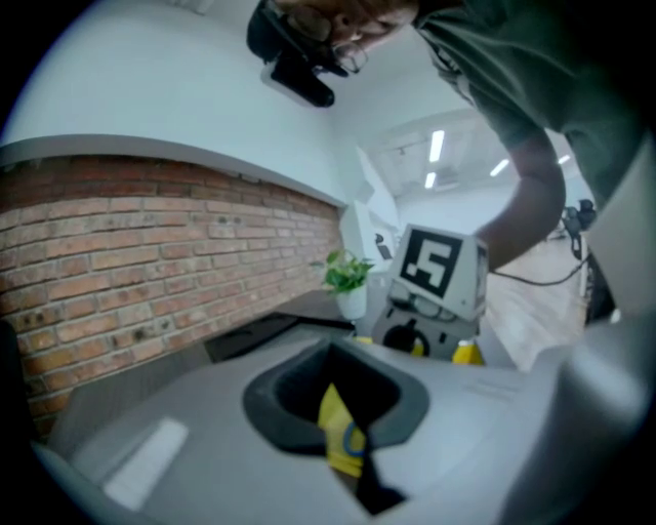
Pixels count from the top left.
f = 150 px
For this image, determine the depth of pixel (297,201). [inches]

38.6

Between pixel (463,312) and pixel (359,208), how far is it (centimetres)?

150.1

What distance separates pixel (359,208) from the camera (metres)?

1.466

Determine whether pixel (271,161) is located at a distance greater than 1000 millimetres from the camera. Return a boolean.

False

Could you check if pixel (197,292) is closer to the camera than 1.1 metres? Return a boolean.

True

